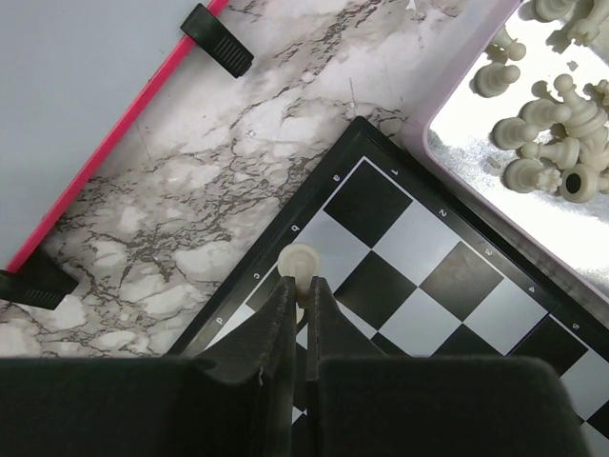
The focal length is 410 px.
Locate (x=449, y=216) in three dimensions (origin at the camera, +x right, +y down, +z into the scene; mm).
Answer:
(72, -6, 200)

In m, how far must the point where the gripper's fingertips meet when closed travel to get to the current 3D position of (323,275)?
0.06

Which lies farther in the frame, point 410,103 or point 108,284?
point 108,284

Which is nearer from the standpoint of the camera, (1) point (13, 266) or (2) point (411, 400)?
(2) point (411, 400)

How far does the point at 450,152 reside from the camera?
0.677 feet

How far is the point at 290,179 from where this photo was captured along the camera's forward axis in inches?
8.50

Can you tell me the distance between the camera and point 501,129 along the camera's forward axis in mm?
199

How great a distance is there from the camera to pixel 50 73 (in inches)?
6.18

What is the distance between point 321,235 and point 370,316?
5.0 cm

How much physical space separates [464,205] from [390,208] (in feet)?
0.12

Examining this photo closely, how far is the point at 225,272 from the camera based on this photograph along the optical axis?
0.23 metres

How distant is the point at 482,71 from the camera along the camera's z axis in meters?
0.19

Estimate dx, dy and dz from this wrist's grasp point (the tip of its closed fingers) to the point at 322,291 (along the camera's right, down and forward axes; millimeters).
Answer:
(5, -1, -24)

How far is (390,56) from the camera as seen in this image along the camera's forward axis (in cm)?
20.1

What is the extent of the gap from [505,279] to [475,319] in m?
0.03

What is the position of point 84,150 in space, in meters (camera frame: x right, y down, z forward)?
(-0.096, -0.034, 0.184)

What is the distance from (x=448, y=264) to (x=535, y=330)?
61mm

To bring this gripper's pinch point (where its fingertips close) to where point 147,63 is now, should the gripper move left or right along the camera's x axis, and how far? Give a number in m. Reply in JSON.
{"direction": "left", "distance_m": 0.065}

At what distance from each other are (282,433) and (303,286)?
0.06 m

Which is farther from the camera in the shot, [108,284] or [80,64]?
[108,284]

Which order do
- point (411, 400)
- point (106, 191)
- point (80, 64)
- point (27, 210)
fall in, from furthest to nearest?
point (106, 191), point (27, 210), point (80, 64), point (411, 400)

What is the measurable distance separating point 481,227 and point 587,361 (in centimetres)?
9.9

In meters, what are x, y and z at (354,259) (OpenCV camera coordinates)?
(0.025, 0.016, 0.206)

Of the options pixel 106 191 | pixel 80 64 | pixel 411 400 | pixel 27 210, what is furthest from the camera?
pixel 106 191

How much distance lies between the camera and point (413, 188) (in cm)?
19.8

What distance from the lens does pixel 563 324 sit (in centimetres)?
20.9

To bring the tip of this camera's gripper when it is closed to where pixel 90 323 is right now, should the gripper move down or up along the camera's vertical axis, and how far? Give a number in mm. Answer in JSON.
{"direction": "down", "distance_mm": 33}
